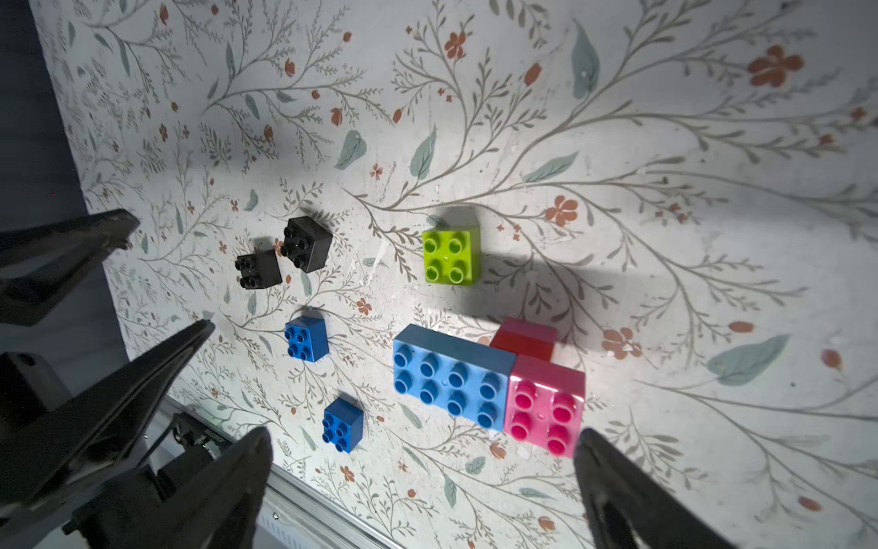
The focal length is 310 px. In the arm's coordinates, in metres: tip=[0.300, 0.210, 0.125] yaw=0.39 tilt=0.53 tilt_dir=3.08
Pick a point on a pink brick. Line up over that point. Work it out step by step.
Pink brick: at (547, 387)
Spot straight below the gripper: (506, 325)
Offset right in the image ≈ 0.027 m
Offset up in the image ≈ -0.008 m
Image right, in the arm's axes = (cos(yaw), sin(yaw)) = (cos(0.39), sin(0.39)) = (0.925, 0.380)
Image up, in the arm's axes = (-sin(yaw), cos(yaw)) = (-0.380, 0.925)
Move = offset right × image right + offset up × image up = 0.027 × (0.925, 0.380) + (-0.008) × (-0.380, 0.925) = (0.028, 0.003) m
Target = tip + move = (0.300, 0.210) + (0.028, 0.003) = (0.328, 0.213) m
Distance to move = √(0.028² + 0.003²) = 0.028 m
Lined up before the move (within 0.02 m)? 0.028 ≥ 0.02, so no
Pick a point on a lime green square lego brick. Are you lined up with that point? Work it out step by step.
Lime green square lego brick: at (452, 244)
Spot straight below the gripper: (506, 325)
Offset right in the image ≈ -0.035 m
Offset up in the image ≈ 0.041 m
Image right, in the arm's axes = (cos(yaw), sin(yaw)) = (cos(0.39), sin(0.39)) = (0.925, 0.380)
Image up, in the arm's axes = (-sin(yaw), cos(yaw)) = (-0.380, 0.925)
Move = offset right × image right + offset up × image up = -0.035 × (0.925, 0.380) + 0.041 × (-0.380, 0.925) = (-0.048, 0.025) m
Target = tip + move = (0.300, 0.210) + (-0.048, 0.025) = (0.252, 0.235) m
Distance to move = √((-0.048)² + 0.025²) = 0.054 m
Lined up (within 0.02 m)? 0.054 ≥ 0.02, so no
